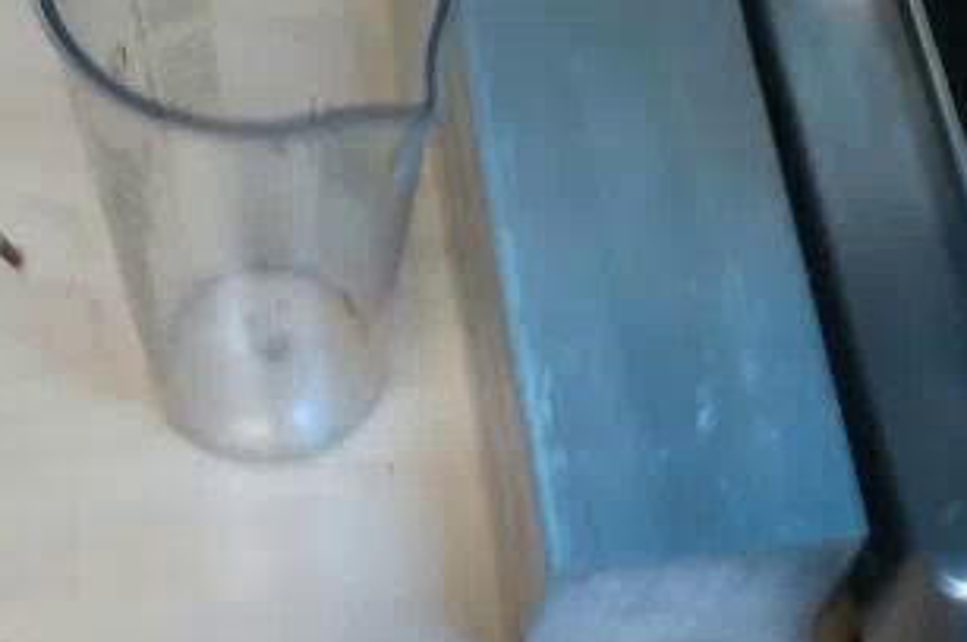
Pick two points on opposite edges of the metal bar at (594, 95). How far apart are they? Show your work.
Actual size ≈ 4.9 cm
Opposite edges: (473, 111), (757, 74)
Size in pixels = sqrt((757 - 473)^2 + (111 - 74)^2) = 286 px
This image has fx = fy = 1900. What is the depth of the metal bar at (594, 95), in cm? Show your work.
Depth = focal length * actual size / size in pixels = 1900 * 4.9 / 286 = 32.6 cm
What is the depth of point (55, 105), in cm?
35.8
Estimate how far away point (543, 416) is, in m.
0.290
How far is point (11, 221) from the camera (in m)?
0.346
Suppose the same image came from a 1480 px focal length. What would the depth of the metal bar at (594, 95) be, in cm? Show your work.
Depth = focal length * actual size / size in pixels = 1480 * 4.9 / 286 = 25.4 cm
